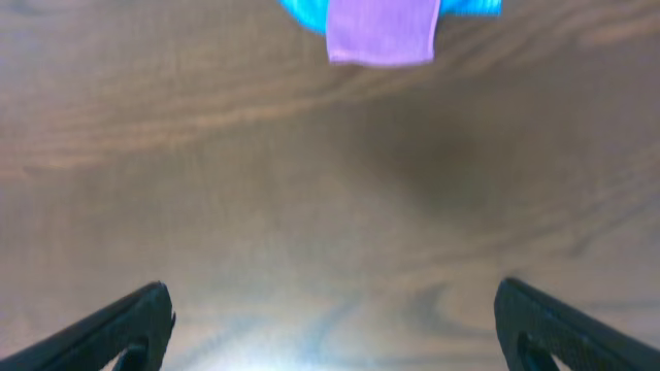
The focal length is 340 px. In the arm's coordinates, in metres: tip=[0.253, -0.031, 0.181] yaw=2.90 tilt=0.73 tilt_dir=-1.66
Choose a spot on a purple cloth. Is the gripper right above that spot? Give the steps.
Purple cloth: pixel (378, 30)
Where the gripper would land: (359, 293)
Offset right in the image ~ 0.025 m
Offset up in the image ~ 0.241 m
Image right, in the arm's axes = (cos(yaw), sin(yaw)) = (cos(2.90), sin(2.90)) = (-0.971, 0.239)
Image up, in the arm's axes = (-sin(yaw), cos(yaw)) = (-0.239, -0.971)
Move = offset right * image right + offset up * image up = 0.025 * (-0.971, 0.239) + 0.241 * (-0.239, -0.971) = (-0.082, -0.228) m
Target = tip + move = (0.253, -0.031) + (-0.082, -0.228) = (0.171, -0.259) m
Length of the move = sqrt((-0.082)**2 + (-0.228)**2) = 0.242 m
Lined up (within 0.02 m)? 0.242 >= 0.02, so no
